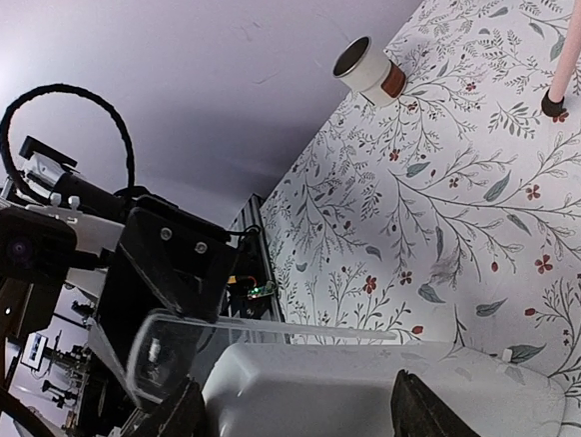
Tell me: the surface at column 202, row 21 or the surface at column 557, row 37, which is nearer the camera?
the surface at column 557, row 37
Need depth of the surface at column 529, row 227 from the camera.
21.8 centimeters
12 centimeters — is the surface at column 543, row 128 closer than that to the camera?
no
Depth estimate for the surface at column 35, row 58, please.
48.0 centimeters
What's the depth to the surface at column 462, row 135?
31.5 centimeters
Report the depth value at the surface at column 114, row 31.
50.0 centimeters
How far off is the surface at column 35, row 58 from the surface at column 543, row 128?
79.0 centimeters
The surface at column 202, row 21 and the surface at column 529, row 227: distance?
58.9 centimeters
